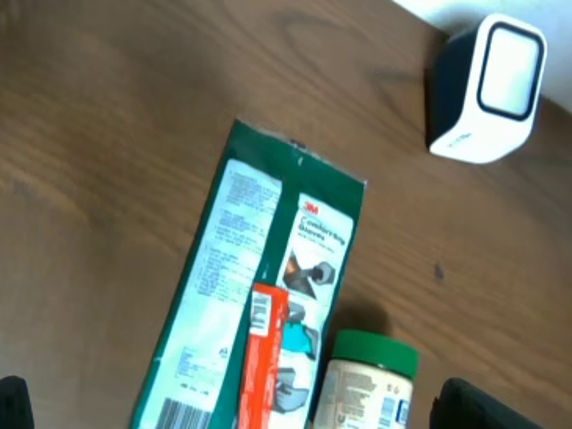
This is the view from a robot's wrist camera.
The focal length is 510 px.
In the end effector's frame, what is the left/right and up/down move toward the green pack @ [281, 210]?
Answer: 0.045 metres right / 0.107 metres down
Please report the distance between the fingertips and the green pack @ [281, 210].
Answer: 0.344 metres
